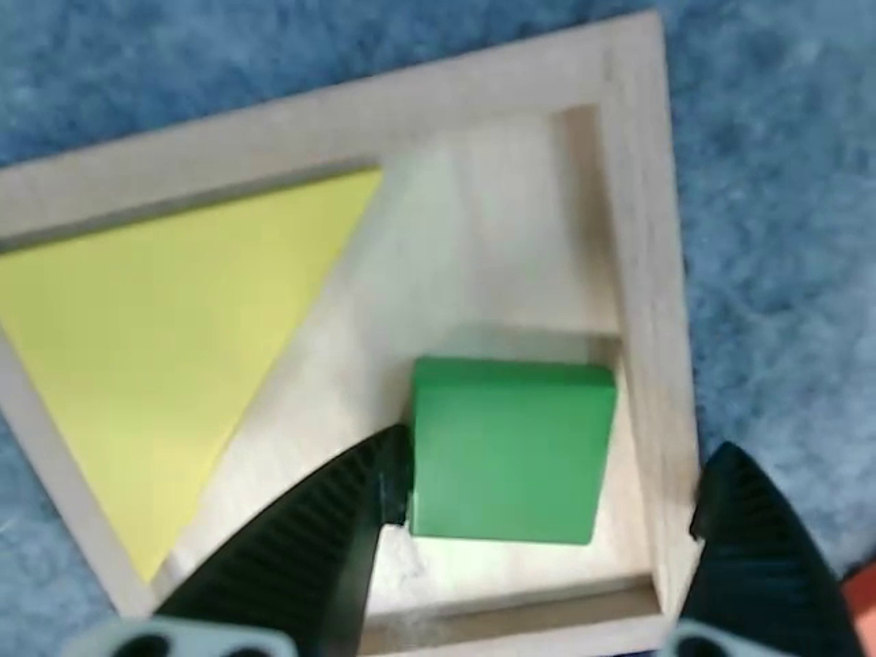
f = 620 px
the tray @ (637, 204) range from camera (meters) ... 0.090
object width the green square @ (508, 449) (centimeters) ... 3.5
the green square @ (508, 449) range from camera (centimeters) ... 11.1
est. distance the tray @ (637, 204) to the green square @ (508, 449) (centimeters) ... 4.8
